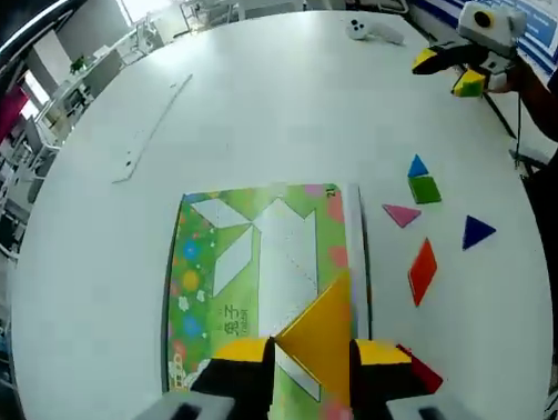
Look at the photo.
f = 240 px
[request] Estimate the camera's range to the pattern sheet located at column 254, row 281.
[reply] 18.0 centimetres.
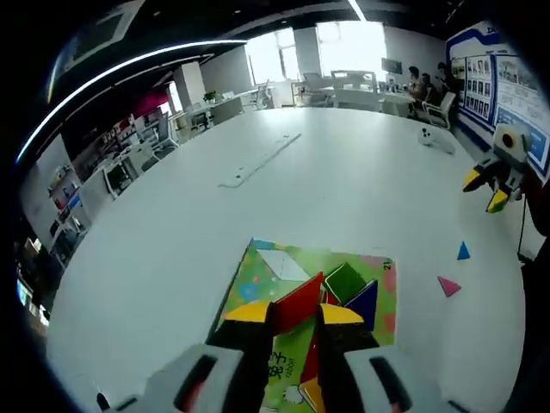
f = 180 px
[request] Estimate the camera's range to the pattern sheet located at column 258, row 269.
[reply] 17.7 centimetres.
